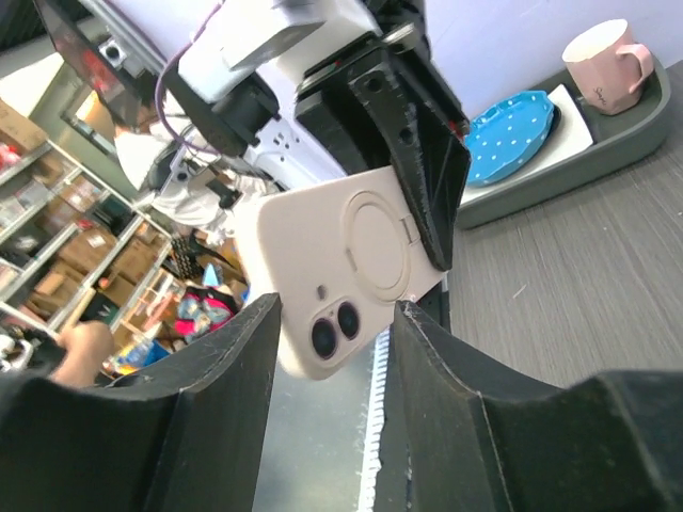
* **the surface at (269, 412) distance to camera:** 71.1 cm
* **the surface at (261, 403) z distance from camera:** 11.8 cm
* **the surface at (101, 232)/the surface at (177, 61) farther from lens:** The surface at (101, 232)
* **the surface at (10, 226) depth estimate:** 329.5 cm
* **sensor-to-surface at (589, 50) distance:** 57.1 cm
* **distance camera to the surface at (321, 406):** 63.4 cm
